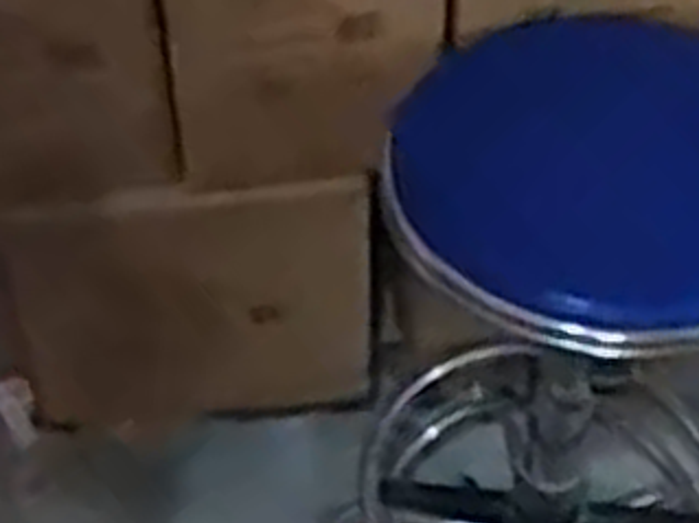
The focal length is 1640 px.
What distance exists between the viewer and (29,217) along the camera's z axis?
1341 millimetres

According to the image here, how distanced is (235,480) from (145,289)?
0.906 ft

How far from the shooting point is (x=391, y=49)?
1323 millimetres

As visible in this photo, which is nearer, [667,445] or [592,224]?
[592,224]

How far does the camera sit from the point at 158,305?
146.4cm

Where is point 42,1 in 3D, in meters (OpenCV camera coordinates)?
(-0.227, -0.194, 1.211)

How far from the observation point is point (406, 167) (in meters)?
1.20

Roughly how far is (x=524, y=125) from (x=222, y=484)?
563 mm

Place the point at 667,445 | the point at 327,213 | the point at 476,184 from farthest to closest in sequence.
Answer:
the point at 667,445 → the point at 327,213 → the point at 476,184

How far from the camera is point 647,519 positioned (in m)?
1.55

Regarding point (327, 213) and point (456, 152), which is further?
point (327, 213)

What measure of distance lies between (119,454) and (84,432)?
46 mm

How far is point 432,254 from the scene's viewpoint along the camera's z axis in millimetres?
1182

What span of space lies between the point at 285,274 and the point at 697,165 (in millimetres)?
393

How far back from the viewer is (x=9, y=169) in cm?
130.3

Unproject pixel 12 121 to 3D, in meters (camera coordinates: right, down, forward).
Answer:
(-0.264, -0.110, 1.275)

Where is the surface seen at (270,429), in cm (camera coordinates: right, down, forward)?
(-8.0, 17.2, 167.2)

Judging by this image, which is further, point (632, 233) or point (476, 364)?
point (476, 364)

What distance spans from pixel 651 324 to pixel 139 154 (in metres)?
0.45

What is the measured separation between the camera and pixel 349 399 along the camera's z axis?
5.549ft

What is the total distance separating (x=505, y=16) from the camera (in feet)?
4.28

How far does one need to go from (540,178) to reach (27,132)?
0.40 m

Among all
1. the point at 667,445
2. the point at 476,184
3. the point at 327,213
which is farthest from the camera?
the point at 667,445
